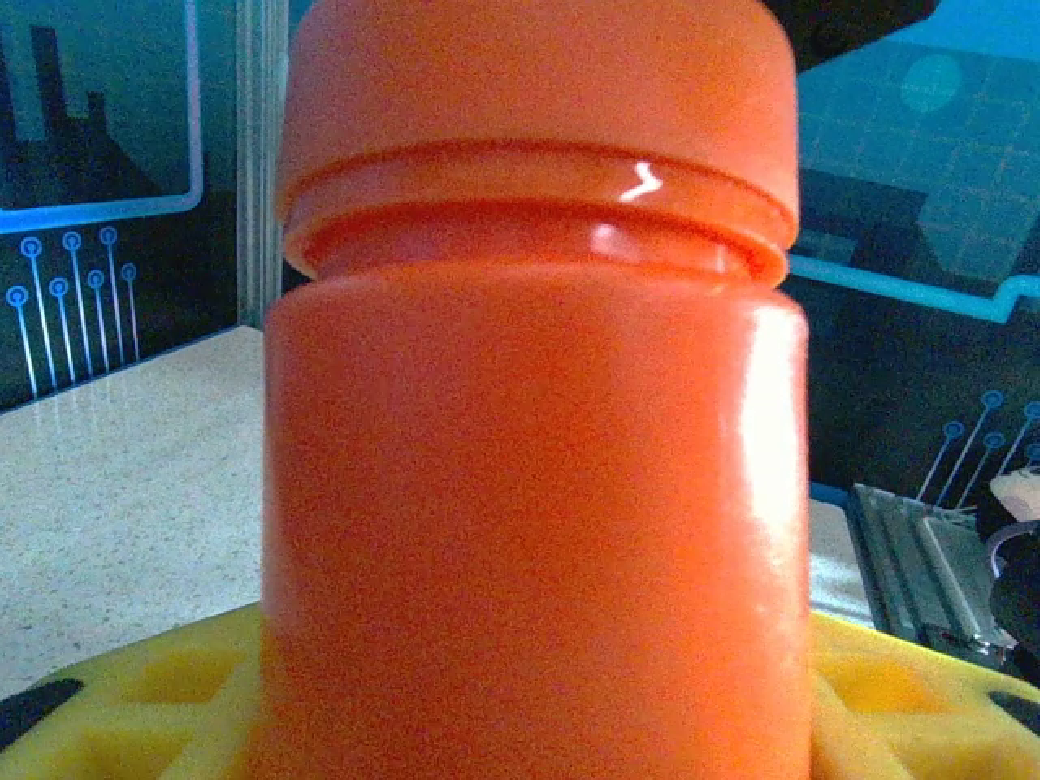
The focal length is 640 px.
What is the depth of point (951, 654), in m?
0.436
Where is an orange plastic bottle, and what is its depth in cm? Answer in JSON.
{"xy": [537, 567], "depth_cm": 4.6}
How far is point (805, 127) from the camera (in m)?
0.568
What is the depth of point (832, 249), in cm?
59.3
